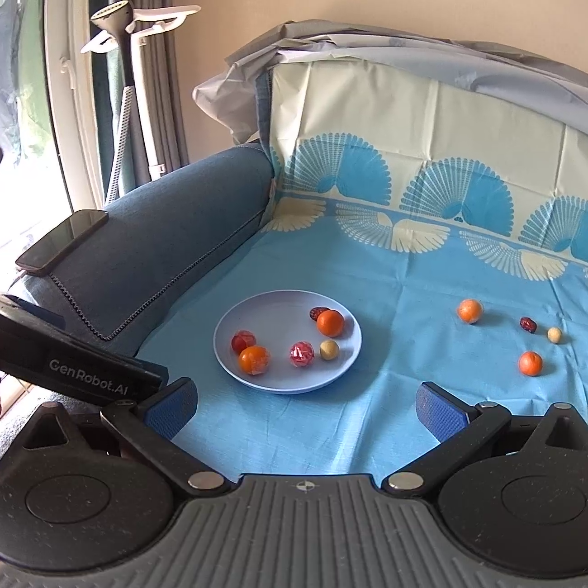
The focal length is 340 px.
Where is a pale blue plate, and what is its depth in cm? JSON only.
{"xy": [278, 317], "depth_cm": 49.9}
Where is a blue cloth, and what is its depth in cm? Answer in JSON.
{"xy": [356, 270], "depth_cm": 61.3}
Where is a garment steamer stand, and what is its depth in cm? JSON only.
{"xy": [132, 40], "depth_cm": 59.2}
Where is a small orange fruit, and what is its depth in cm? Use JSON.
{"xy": [331, 323], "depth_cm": 45.9}
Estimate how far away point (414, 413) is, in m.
0.367
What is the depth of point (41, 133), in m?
0.970
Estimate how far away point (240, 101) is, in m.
0.766
